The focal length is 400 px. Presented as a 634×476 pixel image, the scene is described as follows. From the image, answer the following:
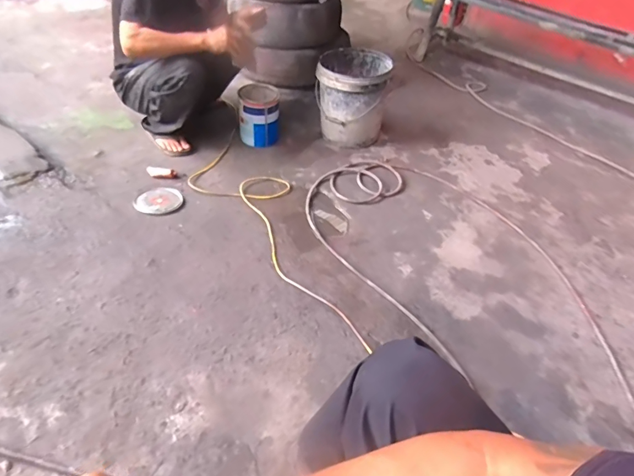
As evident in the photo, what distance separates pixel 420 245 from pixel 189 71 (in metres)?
0.977

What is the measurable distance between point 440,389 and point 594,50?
2.210 metres

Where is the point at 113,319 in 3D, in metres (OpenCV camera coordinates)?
(-0.509, 0.203, 1.011)

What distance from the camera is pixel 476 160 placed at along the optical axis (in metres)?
1.666

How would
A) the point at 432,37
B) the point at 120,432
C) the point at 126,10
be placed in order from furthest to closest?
the point at 432,37 → the point at 126,10 → the point at 120,432

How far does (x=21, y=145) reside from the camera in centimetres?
147.2

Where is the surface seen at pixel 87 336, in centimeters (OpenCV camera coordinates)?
(-54.8, 23.5, 96.7)

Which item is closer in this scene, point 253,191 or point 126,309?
point 126,309

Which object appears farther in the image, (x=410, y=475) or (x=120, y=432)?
(x=120, y=432)

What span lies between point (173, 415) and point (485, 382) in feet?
2.420

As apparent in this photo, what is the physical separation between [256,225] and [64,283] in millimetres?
571

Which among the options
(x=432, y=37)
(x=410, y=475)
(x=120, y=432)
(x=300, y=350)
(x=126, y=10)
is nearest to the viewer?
(x=410, y=475)

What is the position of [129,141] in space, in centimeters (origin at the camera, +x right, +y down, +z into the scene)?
(-75.2, -38.7, 162.3)

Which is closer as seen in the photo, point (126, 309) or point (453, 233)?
point (126, 309)

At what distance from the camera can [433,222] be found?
1.400 meters

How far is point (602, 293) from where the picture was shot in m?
1.230

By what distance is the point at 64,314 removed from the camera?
1006mm

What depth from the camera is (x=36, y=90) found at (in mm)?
1873

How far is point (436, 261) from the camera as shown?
4.165 ft

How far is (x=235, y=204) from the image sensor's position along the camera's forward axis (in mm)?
1416

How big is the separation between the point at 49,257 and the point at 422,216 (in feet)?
3.849

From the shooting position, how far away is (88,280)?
1.098 meters

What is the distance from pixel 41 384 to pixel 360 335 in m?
0.742
